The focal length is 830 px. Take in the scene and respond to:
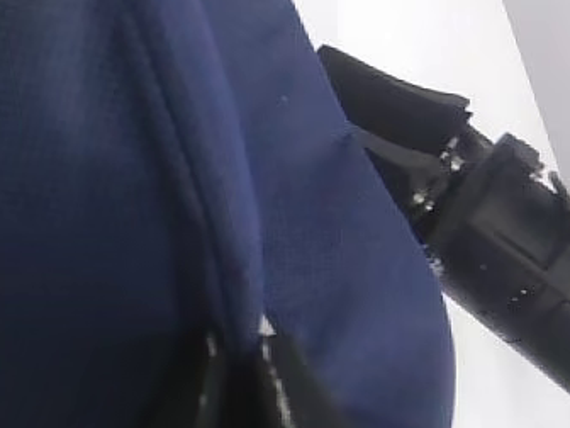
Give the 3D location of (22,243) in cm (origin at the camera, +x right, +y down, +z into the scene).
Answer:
(-3.5, 0.4, 10.9)

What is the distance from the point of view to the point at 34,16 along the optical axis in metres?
0.099

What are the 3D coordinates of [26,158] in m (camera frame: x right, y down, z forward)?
(-0.033, -0.007, 0.105)

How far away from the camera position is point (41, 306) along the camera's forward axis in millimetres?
112

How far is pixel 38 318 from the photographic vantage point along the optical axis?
0.368 ft

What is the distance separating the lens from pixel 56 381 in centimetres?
11.4

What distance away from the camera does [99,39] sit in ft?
0.333

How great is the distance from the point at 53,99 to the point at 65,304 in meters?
0.028

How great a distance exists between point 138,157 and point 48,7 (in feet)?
0.071

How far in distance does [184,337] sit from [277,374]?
0.017m

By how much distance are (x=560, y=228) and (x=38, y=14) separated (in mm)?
276

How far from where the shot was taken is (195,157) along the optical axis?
10.5 centimetres

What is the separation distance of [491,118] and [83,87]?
67.0 cm

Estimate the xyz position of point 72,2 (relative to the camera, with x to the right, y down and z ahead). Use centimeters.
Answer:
(-2.6, -2.6, 9.9)

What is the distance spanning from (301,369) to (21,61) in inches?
2.03

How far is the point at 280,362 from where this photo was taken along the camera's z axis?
106mm

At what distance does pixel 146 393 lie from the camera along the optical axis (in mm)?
116

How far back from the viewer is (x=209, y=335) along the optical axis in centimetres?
11.1
